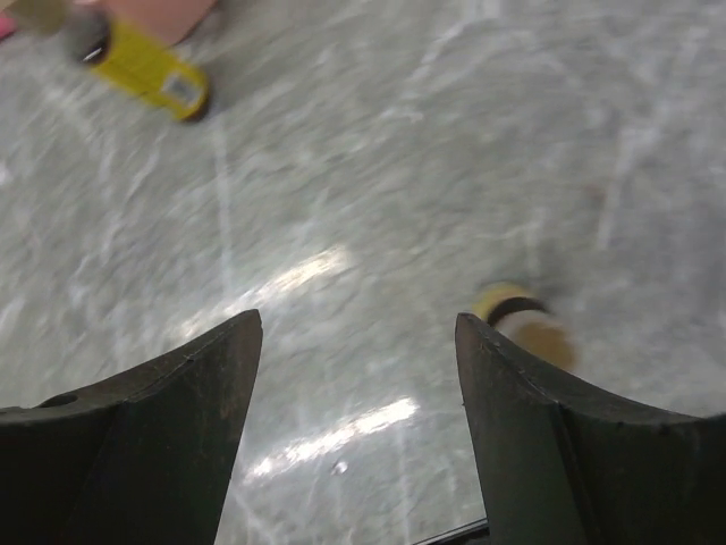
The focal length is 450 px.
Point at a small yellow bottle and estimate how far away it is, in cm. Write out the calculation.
Pixel: (127, 57)
Endpoints: (124, 87), (151, 39)
Size in pixels = sqrt((151 - 124)^2 + (87 - 39)^2) = 55 px
True size: about 3.5 cm
Distance = focal length * true size / size in pixels = 450 * 3.5 / 55 = 28.6 cm
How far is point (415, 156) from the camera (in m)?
0.320
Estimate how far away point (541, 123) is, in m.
0.304
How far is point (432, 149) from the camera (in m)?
0.318
